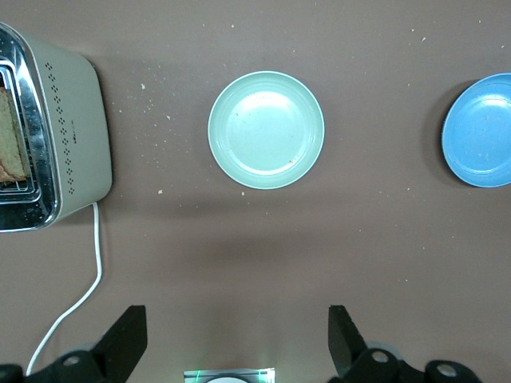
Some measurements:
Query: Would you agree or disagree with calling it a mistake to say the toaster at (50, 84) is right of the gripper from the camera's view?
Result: agree
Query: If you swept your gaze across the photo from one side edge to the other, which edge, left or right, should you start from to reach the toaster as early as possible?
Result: left
